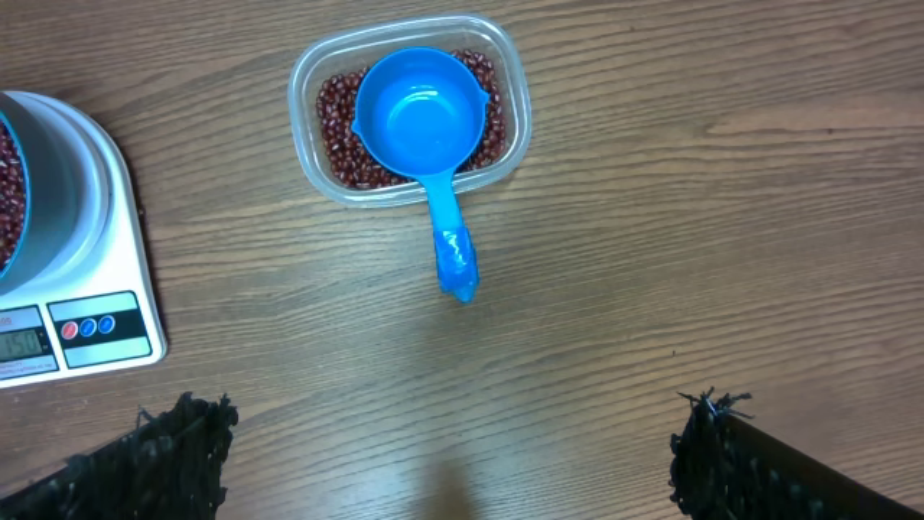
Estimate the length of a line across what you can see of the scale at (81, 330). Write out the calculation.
Physical size ≈ 20.5 cm
Edge pixels: (83, 113), (83, 374)
Size in pixels = 374 - 113 = 261 px
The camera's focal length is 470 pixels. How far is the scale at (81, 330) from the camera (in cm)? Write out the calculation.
Distance from the camera = focal length × physical size / size in pixels = 470 × 20.5 / 261 = 36.9 cm
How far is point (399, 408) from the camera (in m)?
0.399
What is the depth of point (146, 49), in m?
0.372
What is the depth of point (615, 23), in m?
0.388
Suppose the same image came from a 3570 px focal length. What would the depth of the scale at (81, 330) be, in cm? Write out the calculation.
Distance from the camera = focal length × physical size / size in pixels = 3570 × 20.5 / 261 = 280.4 cm
